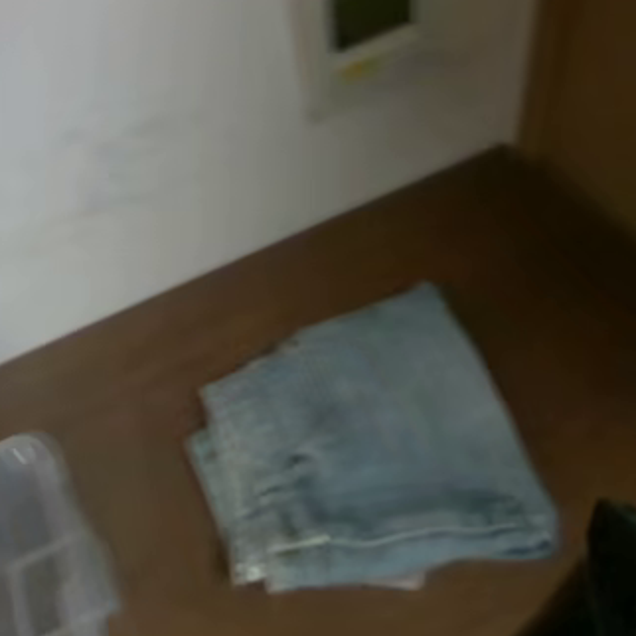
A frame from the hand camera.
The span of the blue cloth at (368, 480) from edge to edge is 235 millimetres.
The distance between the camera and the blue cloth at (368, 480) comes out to 473 millimetres.
